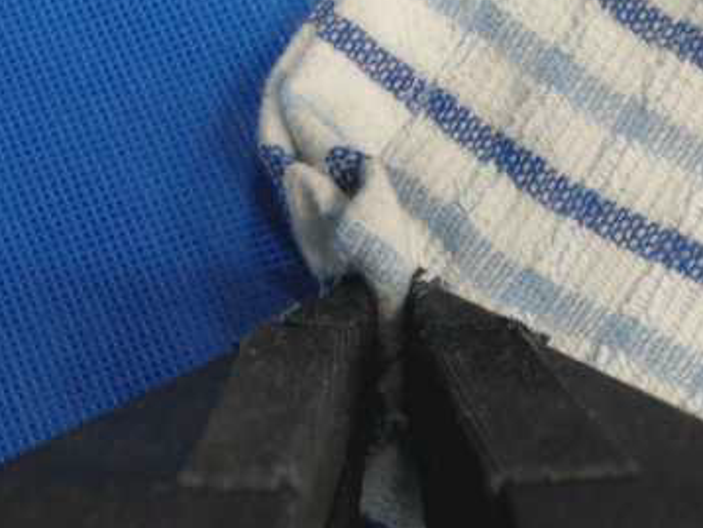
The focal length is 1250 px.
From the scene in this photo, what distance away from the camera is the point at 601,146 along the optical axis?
0.170 m

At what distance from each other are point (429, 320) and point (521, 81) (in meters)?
0.055

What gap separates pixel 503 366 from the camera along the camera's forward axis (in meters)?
0.110

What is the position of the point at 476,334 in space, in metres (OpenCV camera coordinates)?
(0.012, 0.007, 0.123)

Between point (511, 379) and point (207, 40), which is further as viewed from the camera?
point (207, 40)

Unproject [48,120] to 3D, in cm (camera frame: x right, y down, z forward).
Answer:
(-4.1, -1.9, 16.9)

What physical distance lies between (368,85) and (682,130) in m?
0.043

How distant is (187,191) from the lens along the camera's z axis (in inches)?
6.43

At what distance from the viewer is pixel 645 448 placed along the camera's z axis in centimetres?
8.7

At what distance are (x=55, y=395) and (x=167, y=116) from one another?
1.57 inches

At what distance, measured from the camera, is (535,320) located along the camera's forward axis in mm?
166

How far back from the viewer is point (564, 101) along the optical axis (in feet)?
0.566

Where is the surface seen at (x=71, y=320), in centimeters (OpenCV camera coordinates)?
(-3.6, 0.7, 15.9)

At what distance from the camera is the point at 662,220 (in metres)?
0.168

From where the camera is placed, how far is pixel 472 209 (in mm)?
170

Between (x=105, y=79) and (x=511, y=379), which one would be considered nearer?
(x=511, y=379)

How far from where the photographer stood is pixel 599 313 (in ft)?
0.543

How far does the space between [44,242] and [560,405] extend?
88 millimetres

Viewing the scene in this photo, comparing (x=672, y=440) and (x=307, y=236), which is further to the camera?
(x=307, y=236)

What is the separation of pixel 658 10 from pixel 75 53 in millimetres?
81

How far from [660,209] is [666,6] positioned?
0.097 feet
